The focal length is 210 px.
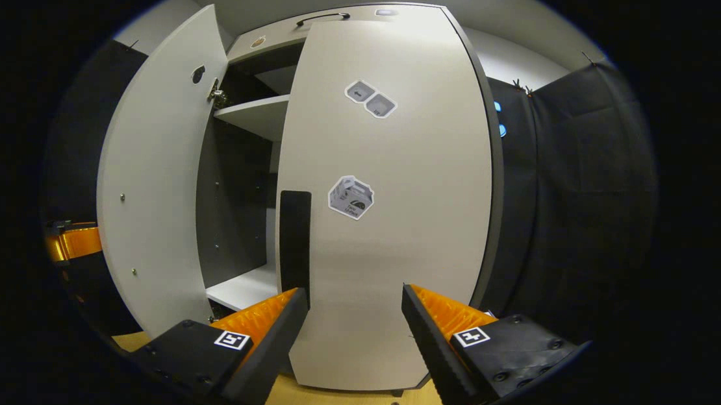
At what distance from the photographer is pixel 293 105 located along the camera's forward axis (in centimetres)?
20.7

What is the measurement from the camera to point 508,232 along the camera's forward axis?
0.740 metres

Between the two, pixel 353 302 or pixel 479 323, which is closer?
pixel 479 323

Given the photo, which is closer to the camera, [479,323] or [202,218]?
[479,323]

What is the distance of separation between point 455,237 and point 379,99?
0.618 ft

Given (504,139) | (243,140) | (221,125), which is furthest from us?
(504,139)

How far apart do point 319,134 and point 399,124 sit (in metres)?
0.086

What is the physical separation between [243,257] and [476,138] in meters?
0.587

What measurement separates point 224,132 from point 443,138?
1.490 feet

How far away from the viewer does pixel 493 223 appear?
0.200 m

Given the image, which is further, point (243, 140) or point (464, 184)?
point (243, 140)

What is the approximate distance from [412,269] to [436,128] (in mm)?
175

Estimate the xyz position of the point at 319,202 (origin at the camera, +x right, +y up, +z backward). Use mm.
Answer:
(-41, -1, -209)

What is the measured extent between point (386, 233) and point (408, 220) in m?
0.027

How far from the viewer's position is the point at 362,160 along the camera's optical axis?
0.205m

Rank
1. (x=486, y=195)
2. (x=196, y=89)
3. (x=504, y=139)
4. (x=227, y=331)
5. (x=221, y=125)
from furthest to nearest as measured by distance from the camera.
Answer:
(x=504, y=139), (x=221, y=125), (x=196, y=89), (x=486, y=195), (x=227, y=331)

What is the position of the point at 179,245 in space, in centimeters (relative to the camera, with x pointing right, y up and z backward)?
(-33.6, -9.7, -26.9)

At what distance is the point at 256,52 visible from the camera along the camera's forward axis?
0.944 ft

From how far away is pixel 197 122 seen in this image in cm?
28.2

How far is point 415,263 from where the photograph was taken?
0.208 m

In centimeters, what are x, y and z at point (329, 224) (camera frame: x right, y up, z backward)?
(-3.2, -2.6, -21.0)

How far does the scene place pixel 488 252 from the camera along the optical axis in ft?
0.660

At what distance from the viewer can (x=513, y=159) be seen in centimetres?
72.3
